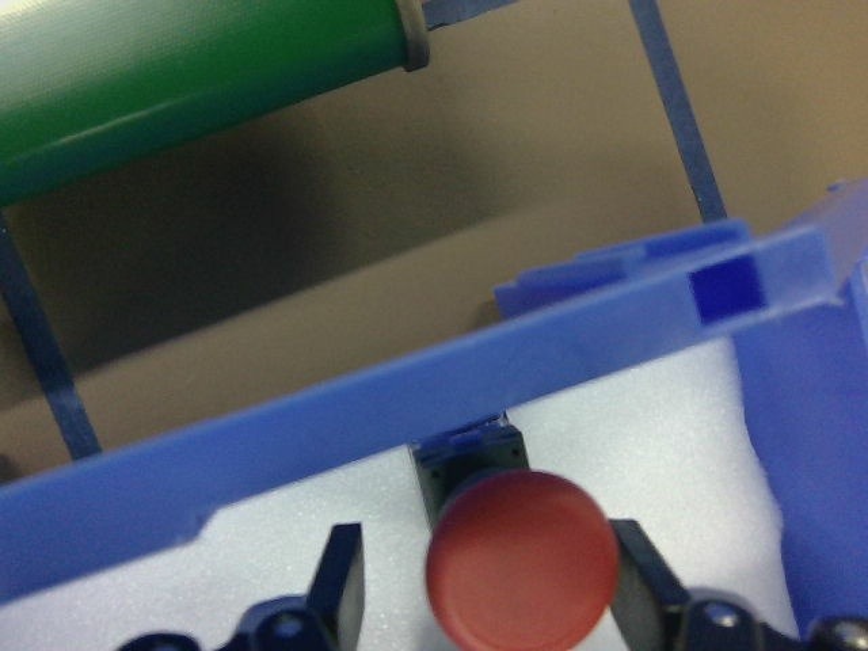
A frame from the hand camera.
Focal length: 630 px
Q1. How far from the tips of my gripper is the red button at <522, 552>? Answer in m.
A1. roughly 0.017 m

